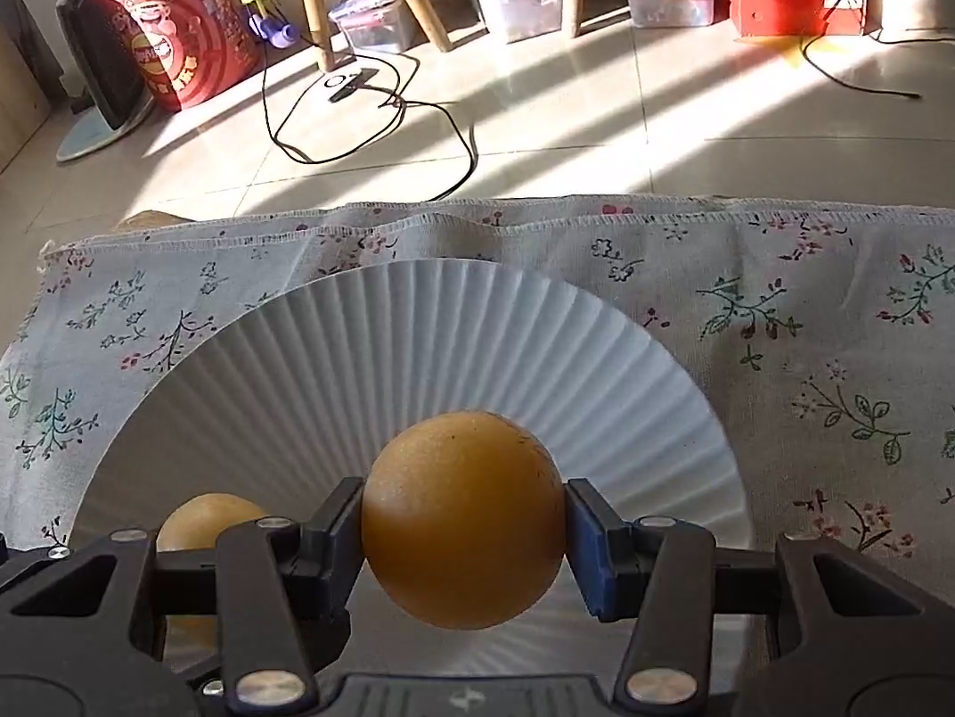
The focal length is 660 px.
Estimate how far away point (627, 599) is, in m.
0.087
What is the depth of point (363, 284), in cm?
18.0
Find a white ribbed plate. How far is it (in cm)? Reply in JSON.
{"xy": [294, 396], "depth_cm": 17.4}
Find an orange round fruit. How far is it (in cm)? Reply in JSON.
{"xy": [462, 497], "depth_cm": 10.2}
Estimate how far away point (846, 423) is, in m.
0.150
